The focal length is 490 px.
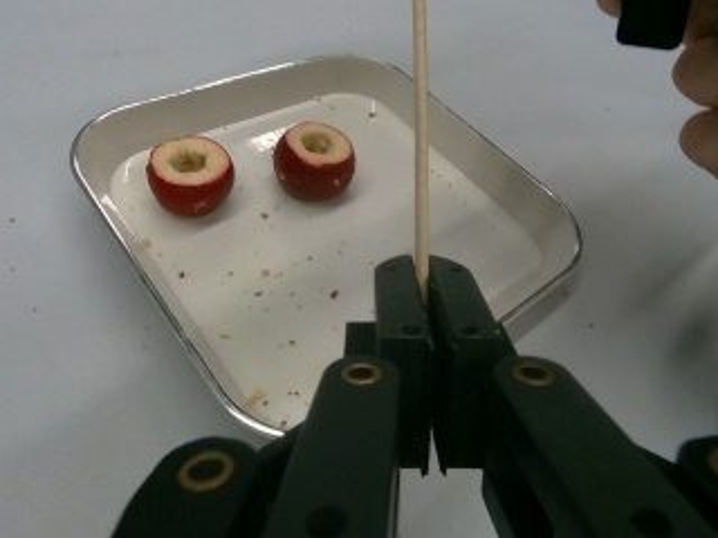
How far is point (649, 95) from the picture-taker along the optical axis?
1.007 feet

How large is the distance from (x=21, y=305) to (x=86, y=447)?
52 mm

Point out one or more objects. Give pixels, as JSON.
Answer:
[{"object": "skewer", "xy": [420, 135]}]

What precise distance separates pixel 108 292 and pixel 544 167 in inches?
7.89

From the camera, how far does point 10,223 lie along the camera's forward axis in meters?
0.17

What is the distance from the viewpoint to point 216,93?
0.665 feet

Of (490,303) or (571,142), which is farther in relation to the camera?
(571,142)

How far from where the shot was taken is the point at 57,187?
0.589 ft

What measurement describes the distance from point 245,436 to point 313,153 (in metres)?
0.10

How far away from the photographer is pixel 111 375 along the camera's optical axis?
0.14 metres

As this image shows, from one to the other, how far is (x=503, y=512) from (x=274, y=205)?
14.4cm

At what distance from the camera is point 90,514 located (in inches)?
4.71

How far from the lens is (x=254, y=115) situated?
0.22m

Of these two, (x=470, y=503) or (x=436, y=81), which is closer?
(x=470, y=503)

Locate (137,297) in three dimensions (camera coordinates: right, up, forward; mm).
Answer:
(-72, -9, 158)

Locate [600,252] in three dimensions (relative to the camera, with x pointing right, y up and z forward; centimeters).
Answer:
(10.5, 0.7, 20.9)

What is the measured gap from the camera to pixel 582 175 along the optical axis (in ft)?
0.79

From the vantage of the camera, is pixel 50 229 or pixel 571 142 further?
pixel 571 142
